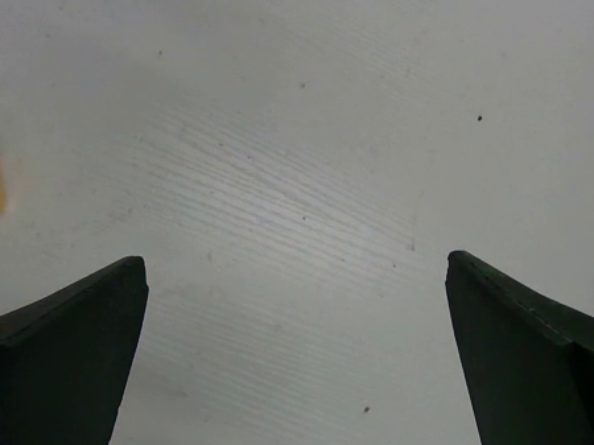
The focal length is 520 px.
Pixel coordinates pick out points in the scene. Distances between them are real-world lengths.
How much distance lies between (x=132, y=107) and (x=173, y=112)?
0.89 inches

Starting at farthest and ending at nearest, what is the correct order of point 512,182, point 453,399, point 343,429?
point 512,182
point 453,399
point 343,429

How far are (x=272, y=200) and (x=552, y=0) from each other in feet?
0.896

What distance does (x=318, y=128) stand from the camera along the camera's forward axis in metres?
0.325

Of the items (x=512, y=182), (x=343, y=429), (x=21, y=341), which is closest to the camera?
(x=21, y=341)

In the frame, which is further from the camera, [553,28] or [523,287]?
[553,28]

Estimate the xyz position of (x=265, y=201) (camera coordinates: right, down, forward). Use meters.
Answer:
(-0.018, -0.013, 0.312)

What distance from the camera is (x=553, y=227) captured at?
14.38 inches

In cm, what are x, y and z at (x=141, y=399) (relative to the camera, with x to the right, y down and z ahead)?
(-8.3, 9.4, 28.5)

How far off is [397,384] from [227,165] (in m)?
0.169

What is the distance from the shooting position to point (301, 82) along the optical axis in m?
0.324

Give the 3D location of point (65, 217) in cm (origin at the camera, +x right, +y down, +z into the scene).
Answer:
(-12.4, -0.3, 28.2)

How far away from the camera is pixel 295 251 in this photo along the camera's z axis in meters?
0.314

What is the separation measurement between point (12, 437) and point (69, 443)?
0.021 metres

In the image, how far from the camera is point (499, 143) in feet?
1.181

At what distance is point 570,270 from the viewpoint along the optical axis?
36.6cm

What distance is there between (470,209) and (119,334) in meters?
0.273

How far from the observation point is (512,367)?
0.099 meters

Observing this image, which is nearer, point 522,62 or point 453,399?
point 453,399

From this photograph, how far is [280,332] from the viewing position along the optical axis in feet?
1.009

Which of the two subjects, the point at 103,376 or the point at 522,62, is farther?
the point at 522,62

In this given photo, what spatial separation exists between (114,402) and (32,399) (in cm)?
3.8

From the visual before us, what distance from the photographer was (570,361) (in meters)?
0.077
